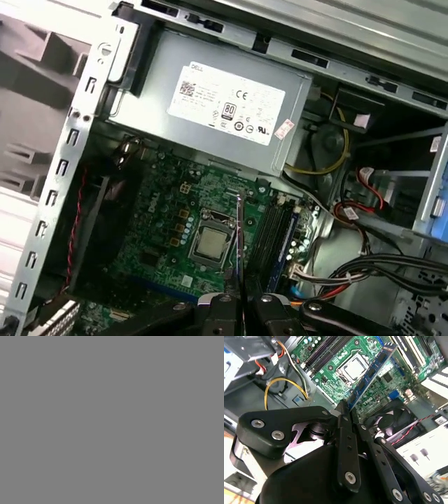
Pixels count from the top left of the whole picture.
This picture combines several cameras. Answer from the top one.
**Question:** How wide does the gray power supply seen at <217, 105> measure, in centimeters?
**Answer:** It measures about 7.9 cm.

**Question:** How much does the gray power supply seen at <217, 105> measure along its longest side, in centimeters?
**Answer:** 11.5 cm.

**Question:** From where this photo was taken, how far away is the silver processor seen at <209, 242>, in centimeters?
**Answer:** Estimated at 33.9 cm.

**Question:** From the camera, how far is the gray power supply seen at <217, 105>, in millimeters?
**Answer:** Looks like 204 mm.

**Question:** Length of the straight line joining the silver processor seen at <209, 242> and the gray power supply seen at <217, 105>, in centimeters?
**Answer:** My estimate is 19.2 cm.

